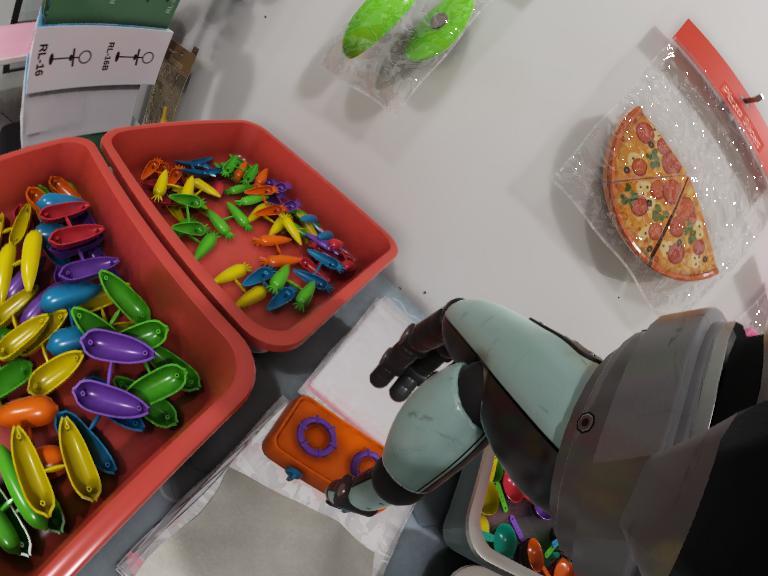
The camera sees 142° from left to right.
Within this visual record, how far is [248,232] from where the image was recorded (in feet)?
1.007

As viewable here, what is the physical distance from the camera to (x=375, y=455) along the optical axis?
199 mm

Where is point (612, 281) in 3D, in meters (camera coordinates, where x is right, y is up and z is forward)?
(0.272, 0.008, 0.301)

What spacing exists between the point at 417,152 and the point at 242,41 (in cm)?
36.4

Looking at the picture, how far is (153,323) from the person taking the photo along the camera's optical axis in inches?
6.29

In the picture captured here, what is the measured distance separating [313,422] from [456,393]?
0.142 meters

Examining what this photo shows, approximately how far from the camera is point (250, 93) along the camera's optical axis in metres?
0.390

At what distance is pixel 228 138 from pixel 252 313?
26.4cm

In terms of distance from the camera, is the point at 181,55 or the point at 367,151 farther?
the point at 181,55

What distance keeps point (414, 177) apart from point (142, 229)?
0.291 meters

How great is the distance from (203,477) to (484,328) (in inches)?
7.20

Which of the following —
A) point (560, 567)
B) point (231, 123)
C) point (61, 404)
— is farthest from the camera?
point (231, 123)

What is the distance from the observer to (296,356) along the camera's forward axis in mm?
250

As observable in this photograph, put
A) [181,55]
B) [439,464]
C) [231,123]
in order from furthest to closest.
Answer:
[181,55]
[231,123]
[439,464]

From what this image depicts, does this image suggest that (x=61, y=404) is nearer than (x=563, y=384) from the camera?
No

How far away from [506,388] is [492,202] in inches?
11.91

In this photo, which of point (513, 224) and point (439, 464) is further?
point (513, 224)

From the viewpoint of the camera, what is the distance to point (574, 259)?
0.313 meters

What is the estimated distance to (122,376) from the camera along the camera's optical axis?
5.48 inches

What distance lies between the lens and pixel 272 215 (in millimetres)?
333

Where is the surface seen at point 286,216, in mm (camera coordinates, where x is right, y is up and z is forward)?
(-111, 82, 337)

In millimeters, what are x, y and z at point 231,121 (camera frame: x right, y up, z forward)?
(-202, 220, 336)

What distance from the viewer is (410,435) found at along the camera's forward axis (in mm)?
87
